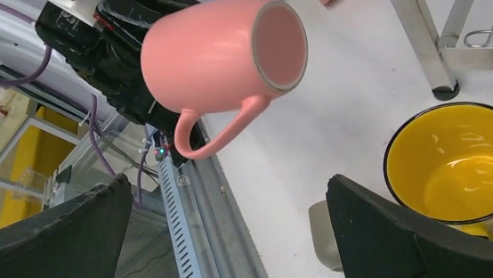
The physical width of the pink cup at (228, 54) comes out to one hundred sixteen millimetres.
The camera is separated from the yellow cup at (449, 159) by two hundred ninety-six millimetres.
In this photo, of the rack at (440, 54) and the pink cup at (228, 54), the more distant one is the rack.
